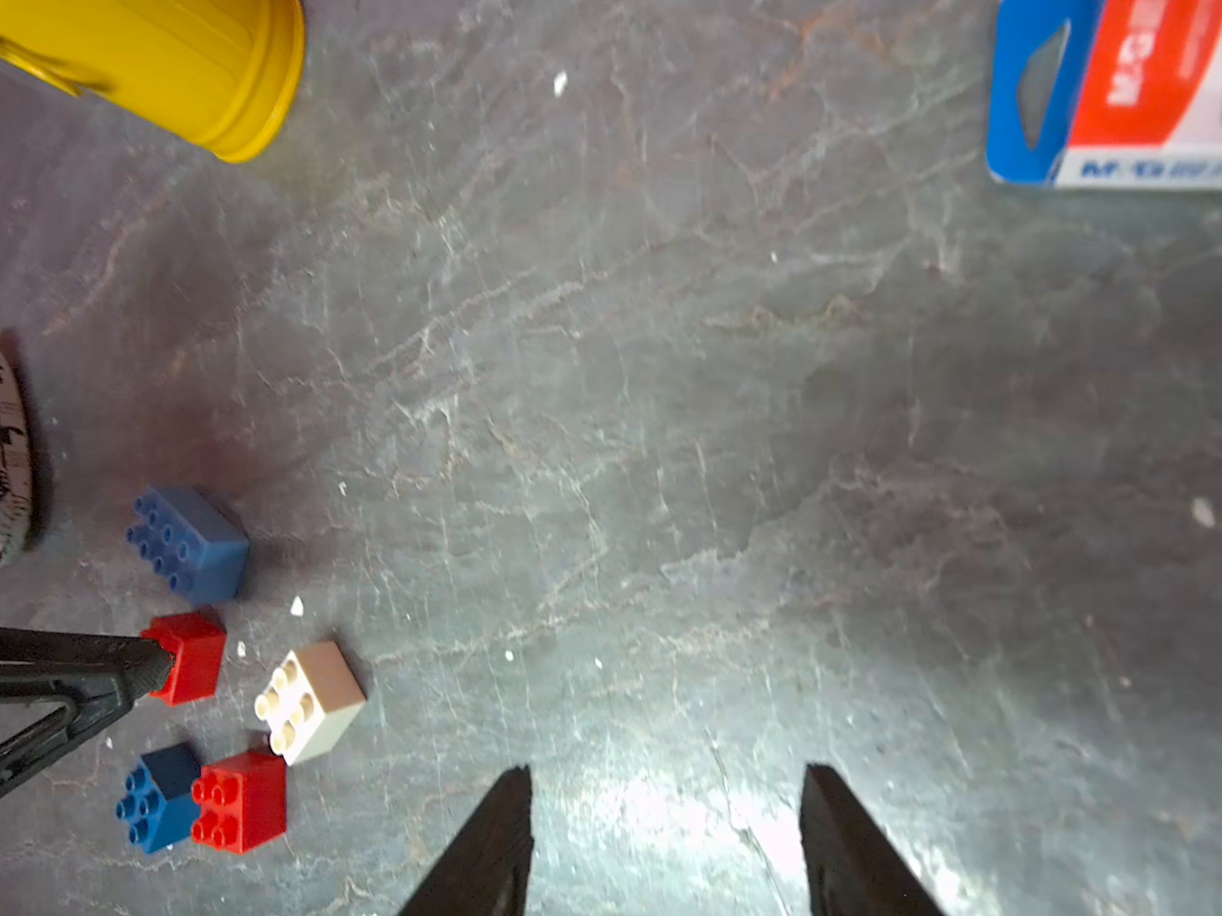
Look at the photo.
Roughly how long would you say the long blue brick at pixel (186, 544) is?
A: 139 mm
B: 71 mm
B
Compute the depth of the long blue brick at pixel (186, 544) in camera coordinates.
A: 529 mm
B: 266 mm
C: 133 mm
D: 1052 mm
B
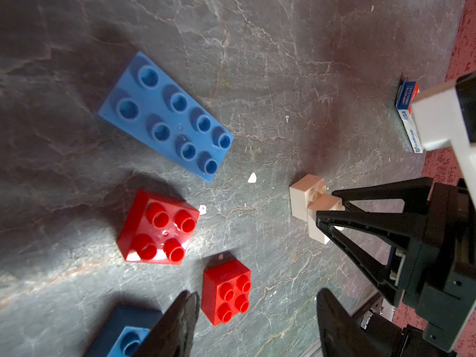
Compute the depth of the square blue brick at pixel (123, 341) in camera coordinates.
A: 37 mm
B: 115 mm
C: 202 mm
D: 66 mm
B
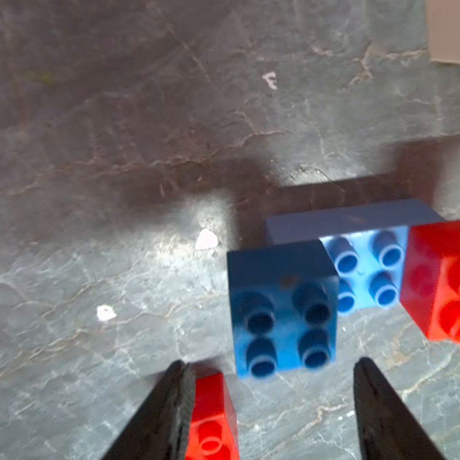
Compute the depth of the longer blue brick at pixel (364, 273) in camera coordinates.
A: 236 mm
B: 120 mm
B
